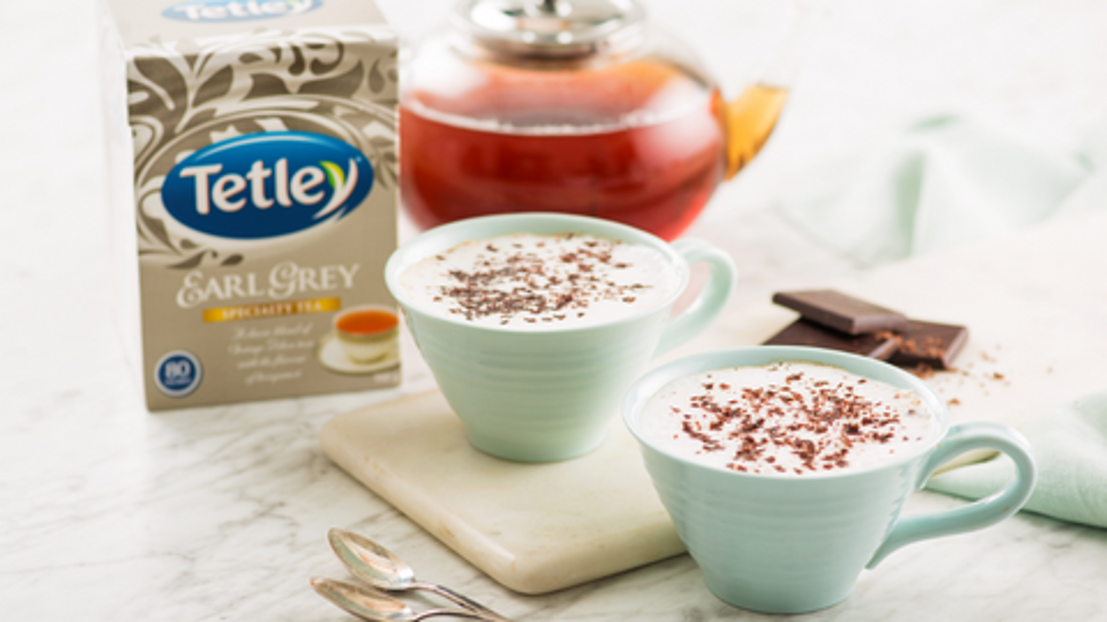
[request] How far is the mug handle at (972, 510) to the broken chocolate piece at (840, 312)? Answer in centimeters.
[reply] 18.2
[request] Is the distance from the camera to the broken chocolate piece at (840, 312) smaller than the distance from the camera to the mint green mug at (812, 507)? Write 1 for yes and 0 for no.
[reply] 0
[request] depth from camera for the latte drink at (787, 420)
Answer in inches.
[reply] 24.9
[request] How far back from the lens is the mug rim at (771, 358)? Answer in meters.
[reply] 0.667
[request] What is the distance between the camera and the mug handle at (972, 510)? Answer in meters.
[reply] 0.628
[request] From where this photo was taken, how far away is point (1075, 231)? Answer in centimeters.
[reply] 92.8
